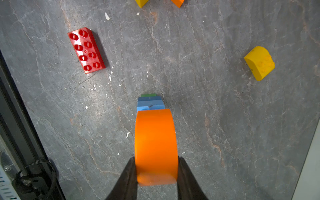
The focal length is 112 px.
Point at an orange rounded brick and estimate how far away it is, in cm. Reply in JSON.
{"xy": [156, 136], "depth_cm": 8.8}
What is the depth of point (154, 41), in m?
0.21
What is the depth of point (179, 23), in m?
0.21
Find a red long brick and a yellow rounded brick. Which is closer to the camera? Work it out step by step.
Red long brick: at (86, 50), depth: about 18.9 cm
Yellow rounded brick: at (259, 63), depth: about 22.4 cm
Comparison: 18.9 < 22.4
Answer: red long brick
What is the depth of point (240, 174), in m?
0.33
